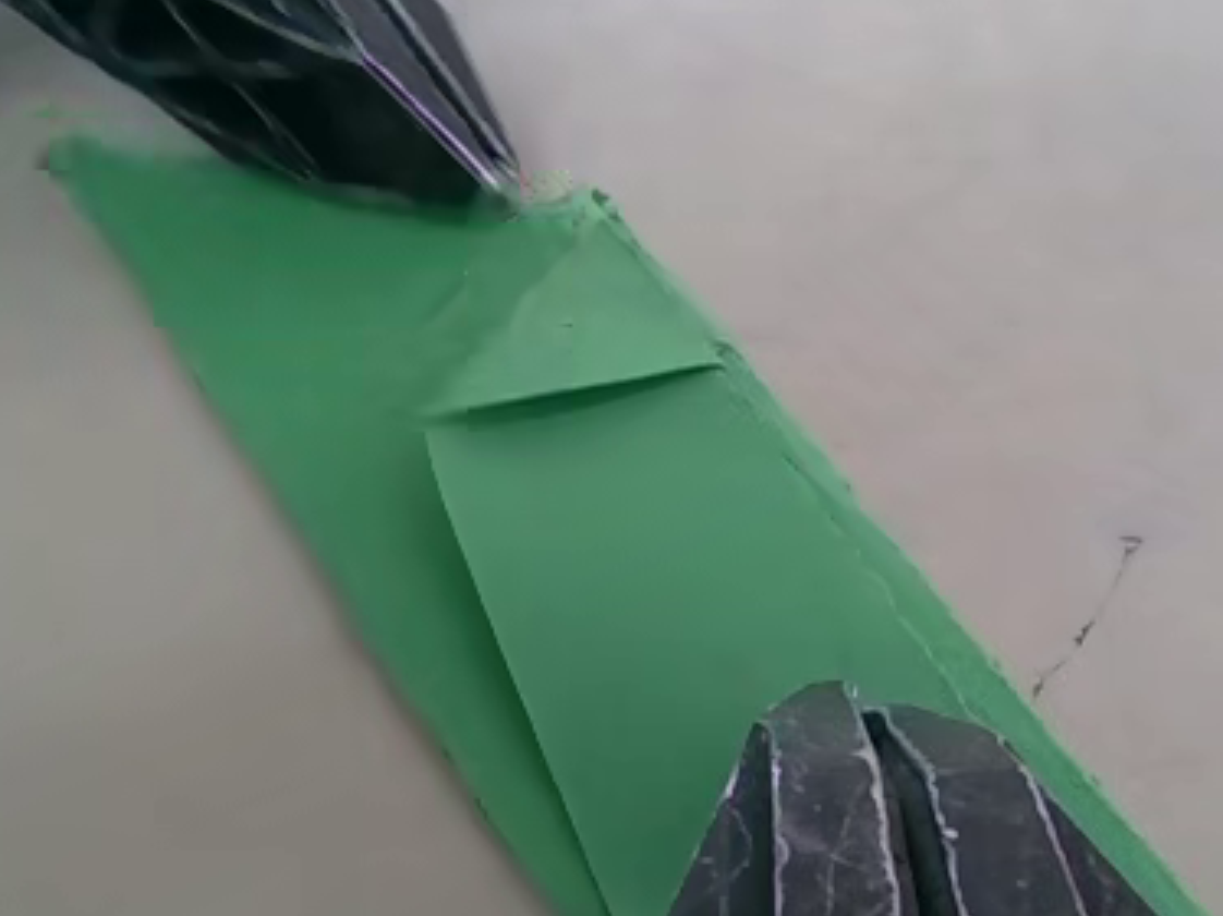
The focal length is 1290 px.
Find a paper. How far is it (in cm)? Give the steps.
Location: (590, 547)
Endpoints: (439, 739), (803, 435)
Apparent size = sqrt((803 - 439)^2 + (739 - 435)^2) = 474 px
Physical size: about 4.7 cm
Distance from the camera = focal length * physical size / apparent size = 1290 * 4.7 / 474 = 12.8 cm
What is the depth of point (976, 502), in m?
0.127
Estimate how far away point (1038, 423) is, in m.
0.132
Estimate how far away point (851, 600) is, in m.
0.122
